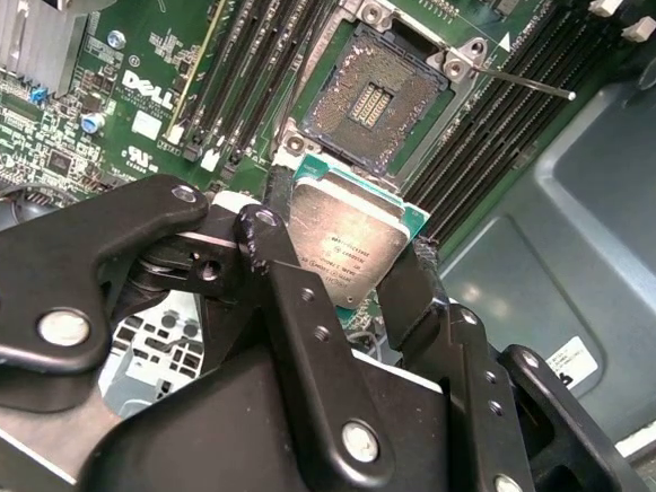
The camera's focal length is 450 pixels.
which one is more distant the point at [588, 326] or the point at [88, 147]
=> the point at [88, 147]
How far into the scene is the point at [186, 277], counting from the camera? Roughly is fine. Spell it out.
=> ten centimetres
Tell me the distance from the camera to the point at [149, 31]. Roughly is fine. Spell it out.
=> twenty-one centimetres
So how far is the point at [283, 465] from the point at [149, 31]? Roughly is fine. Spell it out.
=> twenty-one centimetres
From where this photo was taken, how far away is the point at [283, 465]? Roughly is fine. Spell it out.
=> six centimetres
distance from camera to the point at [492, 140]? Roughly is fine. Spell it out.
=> twenty-three centimetres
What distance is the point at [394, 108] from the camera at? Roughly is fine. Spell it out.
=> twenty-two centimetres
